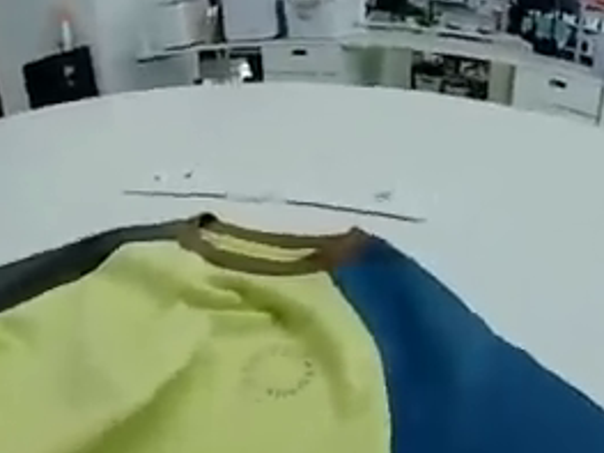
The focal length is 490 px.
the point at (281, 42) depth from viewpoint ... 2.231 meters.
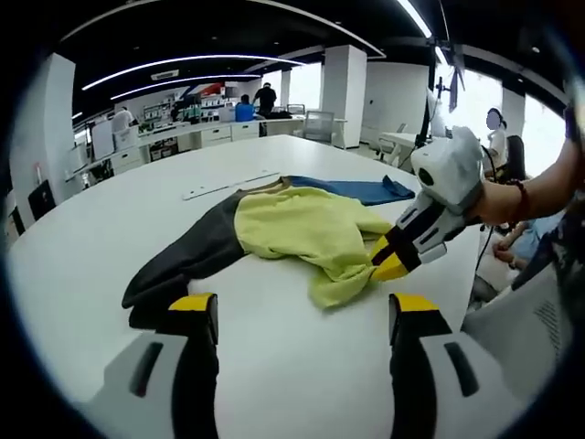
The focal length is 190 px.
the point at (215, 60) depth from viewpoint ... 4.006 meters.
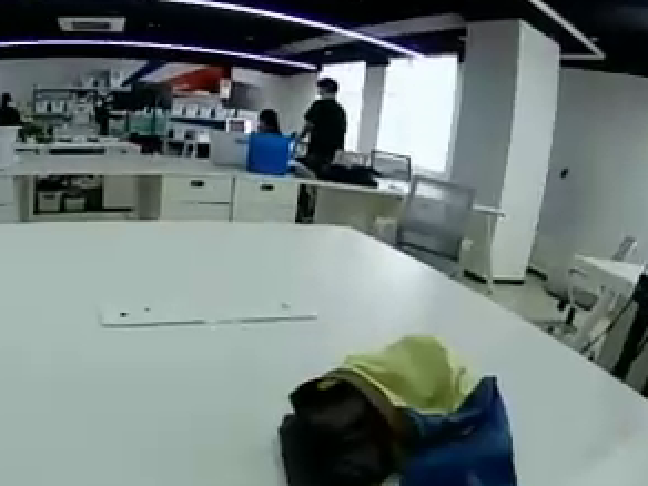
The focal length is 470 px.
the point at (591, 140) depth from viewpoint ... 4.581 meters.
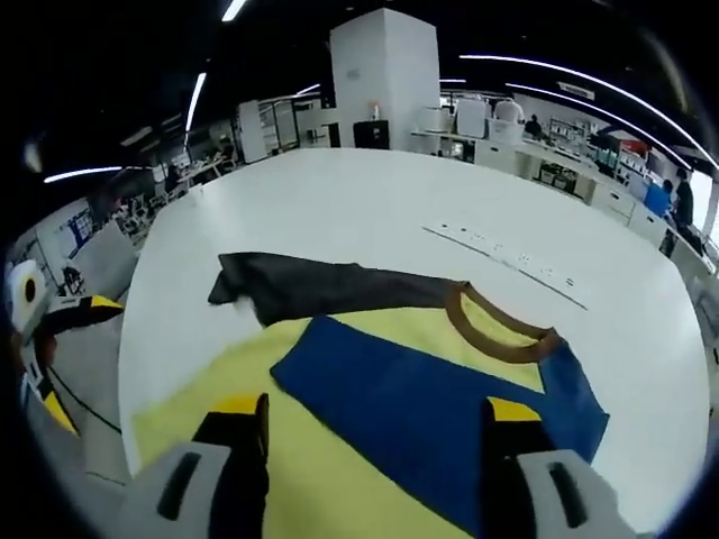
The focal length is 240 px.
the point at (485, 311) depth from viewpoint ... 0.238 meters.
